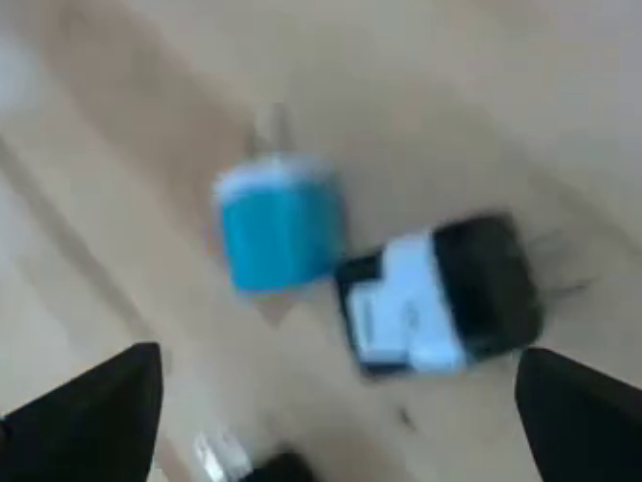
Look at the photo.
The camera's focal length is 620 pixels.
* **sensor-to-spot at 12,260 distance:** 29cm
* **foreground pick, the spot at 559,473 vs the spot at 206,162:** the spot at 559,473
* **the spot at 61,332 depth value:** 27cm
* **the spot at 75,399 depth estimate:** 8cm
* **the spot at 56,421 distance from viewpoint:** 7cm
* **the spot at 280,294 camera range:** 20cm
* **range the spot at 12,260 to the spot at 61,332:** 5cm
